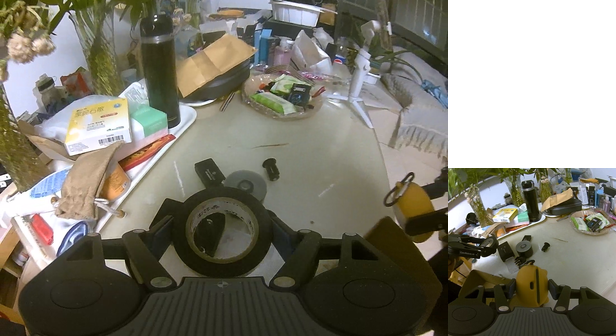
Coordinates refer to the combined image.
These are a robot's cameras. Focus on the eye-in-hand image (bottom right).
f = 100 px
**Question:** So is the grey tape roll at (524, 248) further from the camera than 7 inches, would you say? True or false?
**Answer:** true

**Question:** closest to cam between the brown cardboard box at (482, 279) and point (461, 240)?
**Answer:** Point (461, 240) is nearer the lens.

**Question:** Give the 3D distance separating the black flask at (531, 203) and the white tray at (542, 219). Give it in inches.
**Answer:** Straight line: 4.4 inches.

**Question:** Camera-to-point (551, 284) range? Give it in inches.
**Answer:** About 4.2 inches from the camera.

**Question:** Compare the depth of the black cylinder plug at (545, 247) and the black flask at (531, 203). Which is farther?
**Answer:** The black flask, by depth.

